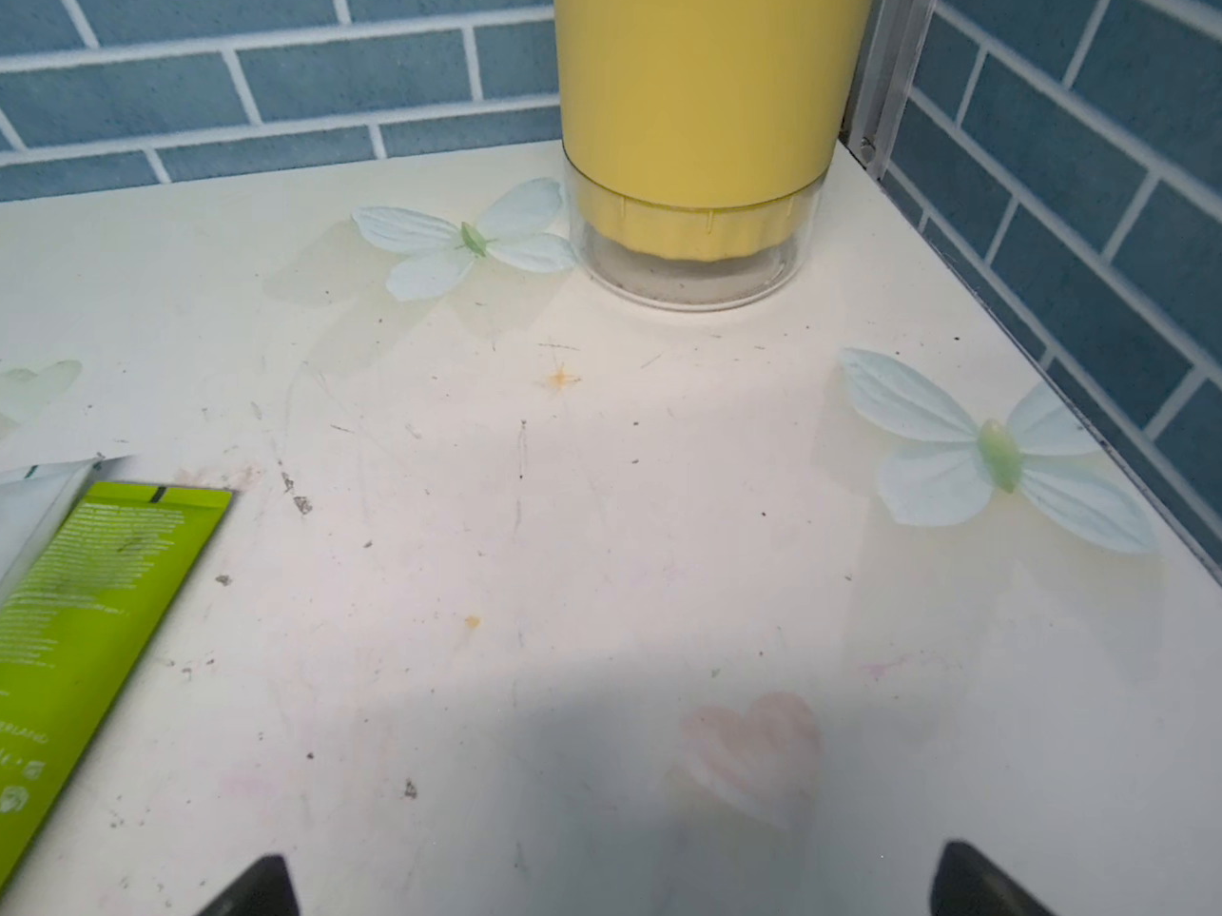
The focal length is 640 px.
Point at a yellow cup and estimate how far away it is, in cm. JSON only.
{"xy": [701, 84], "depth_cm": 20.8}
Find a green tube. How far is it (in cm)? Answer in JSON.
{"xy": [20, 686], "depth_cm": 16.1}
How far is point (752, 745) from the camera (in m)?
0.171
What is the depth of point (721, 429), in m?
0.240
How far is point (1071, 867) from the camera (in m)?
0.154
